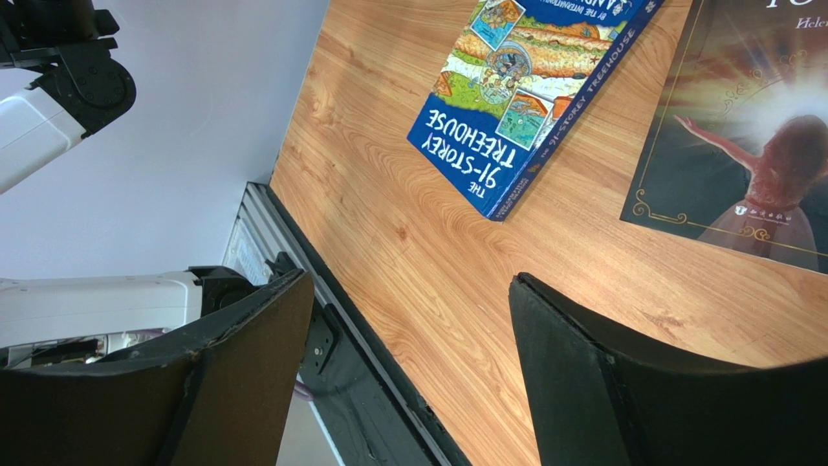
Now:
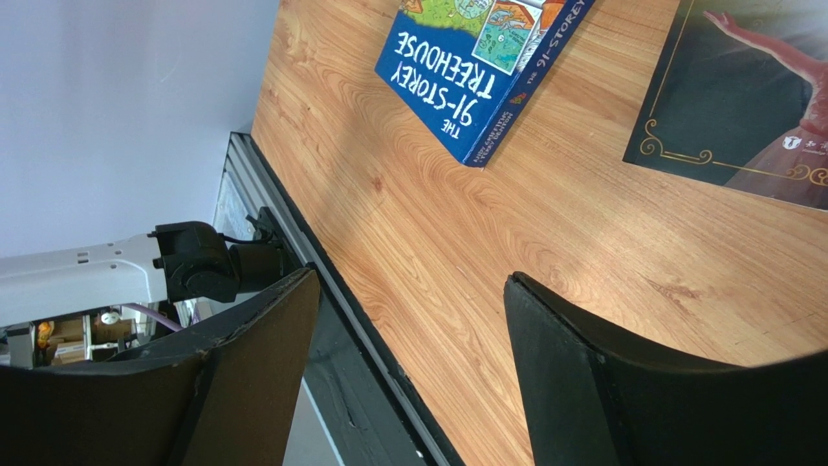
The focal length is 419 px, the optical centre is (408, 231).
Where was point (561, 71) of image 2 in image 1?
[567, 148]
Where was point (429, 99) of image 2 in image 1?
[457, 165]
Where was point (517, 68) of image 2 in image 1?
[534, 146]
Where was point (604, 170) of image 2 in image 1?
[604, 226]
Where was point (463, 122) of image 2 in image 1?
[488, 184]
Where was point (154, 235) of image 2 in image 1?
[189, 271]
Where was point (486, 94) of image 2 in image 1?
[508, 164]
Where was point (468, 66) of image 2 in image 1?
[492, 141]
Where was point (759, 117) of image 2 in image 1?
[717, 191]
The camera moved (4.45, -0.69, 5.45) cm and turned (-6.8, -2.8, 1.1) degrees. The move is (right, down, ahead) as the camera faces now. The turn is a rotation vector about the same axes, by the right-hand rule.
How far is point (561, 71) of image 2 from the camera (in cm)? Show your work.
Match in image 1: (567, 148)
Lens distortion: small
With the camera's turn undone = (567, 148) rotated by (6.8, 2.8, -1.1) degrees = (594, 89)
Disparity in x = 594 - 561 = 33 px
Pixels from centre = 594 - 408 = 186 px
Depth = (focal length · move right - pixels from centre · move ahead) / disparity = (419 · 4.45 - 186 · 5.45) / 33 = (1864.55 - 1013.7) / 33 = 850.85 / 33 = 25.8 cm
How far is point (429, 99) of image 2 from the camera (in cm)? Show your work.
Match in image 1: (457, 165)
Lens distortion: small
With the camera's turn undone = (457, 165) rotated by (6.8, 2.8, -1.1) degrees = (478, 111)
Disparity in x = 478 - 429 = 49 px
Pixels from centre = 478 - 408 = 70 px
Depth = (focal length · move right - pixels from centre · move ahead) / disparity = (419 · 4.45 - 70 · 5.45) / 49 = (1864.55 - 381.5) / 49 = 1483.05 / 49 = 30.3 cm
